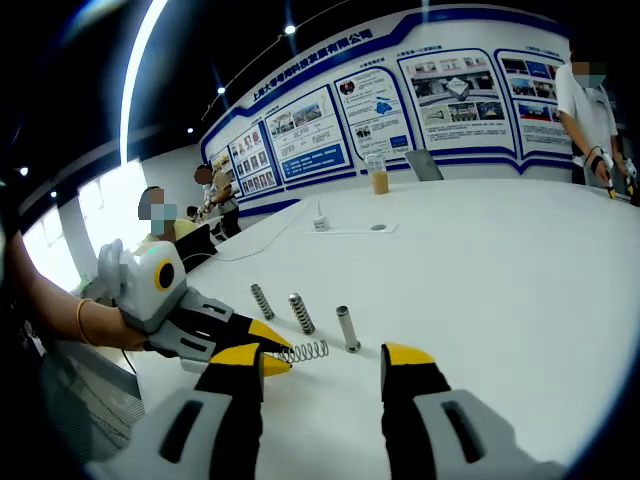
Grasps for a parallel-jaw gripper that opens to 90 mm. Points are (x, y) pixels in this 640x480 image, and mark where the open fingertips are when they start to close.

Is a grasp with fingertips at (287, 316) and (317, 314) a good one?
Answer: Yes

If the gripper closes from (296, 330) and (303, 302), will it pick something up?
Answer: Yes

